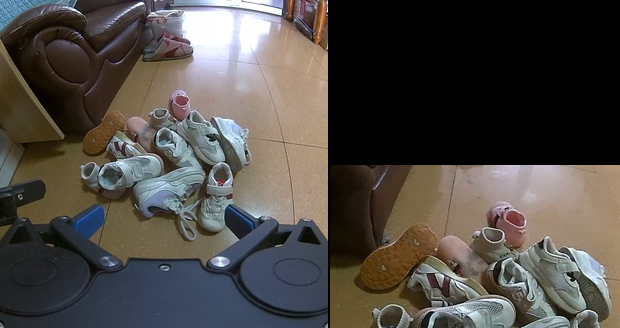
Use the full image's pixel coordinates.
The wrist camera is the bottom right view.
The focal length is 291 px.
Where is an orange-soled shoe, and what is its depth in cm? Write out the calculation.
Pixel: (398, 256)
Opposite edges: (365, 286), (430, 229)
Apparent size = √((430 - 365)² + (286 - 229)²) = 86 px
Actual size ≈ 16.2 cm
Distance from the camera = focal length × actual size / apparent size = 291 × 16.2 / 86 = 54.8 cm
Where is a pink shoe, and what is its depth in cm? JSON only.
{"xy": [512, 220], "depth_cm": 61.9}
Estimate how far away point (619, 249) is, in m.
0.657
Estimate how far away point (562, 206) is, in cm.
74.1
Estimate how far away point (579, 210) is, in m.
0.740
